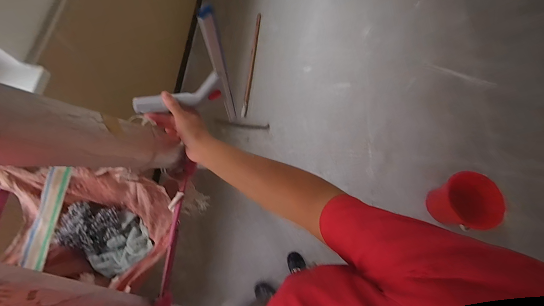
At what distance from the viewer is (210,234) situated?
58.22 inches

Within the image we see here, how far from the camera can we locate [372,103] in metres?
2.03

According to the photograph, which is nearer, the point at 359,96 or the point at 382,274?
the point at 382,274

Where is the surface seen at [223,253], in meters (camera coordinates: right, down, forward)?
(-0.283, 0.589, 1.473)

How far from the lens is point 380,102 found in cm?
201.4

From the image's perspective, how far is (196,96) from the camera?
0.47 metres

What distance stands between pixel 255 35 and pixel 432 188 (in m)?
1.84

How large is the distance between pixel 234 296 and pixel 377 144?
141.1cm

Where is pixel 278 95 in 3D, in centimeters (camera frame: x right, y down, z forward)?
(5.2, -44.8, 196.6)

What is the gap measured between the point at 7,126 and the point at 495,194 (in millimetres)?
1973

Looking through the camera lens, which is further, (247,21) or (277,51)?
(247,21)

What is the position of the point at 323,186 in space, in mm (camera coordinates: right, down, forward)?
(84, 55, 408)

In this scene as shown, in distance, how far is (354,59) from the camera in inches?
82.60

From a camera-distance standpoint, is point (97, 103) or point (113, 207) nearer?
point (113, 207)

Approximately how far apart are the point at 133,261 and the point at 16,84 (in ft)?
1.95

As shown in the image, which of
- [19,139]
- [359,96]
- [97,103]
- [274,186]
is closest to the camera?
[19,139]

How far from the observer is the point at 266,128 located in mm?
1798

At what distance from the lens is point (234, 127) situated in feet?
5.59

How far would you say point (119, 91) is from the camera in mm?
1418

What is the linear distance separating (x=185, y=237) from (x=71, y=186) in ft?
3.31

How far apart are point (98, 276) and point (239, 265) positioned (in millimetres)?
1005

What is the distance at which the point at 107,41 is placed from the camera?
1.29m

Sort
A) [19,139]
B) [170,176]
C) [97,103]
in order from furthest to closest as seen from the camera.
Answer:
[97,103], [170,176], [19,139]
